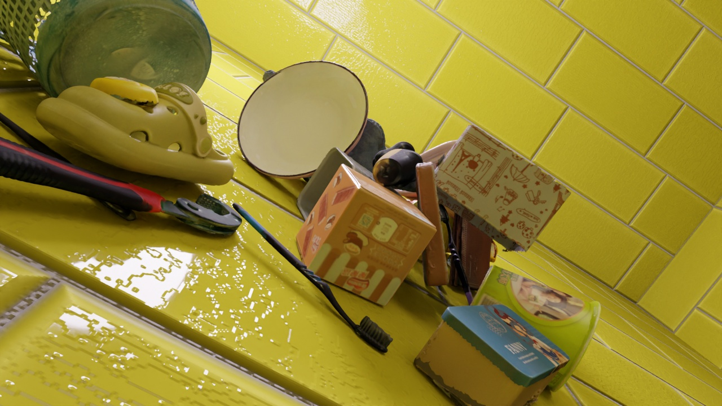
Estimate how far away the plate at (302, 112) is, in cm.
72.7
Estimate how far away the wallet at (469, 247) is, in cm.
78.1
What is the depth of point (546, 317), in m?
0.53
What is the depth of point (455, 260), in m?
0.70
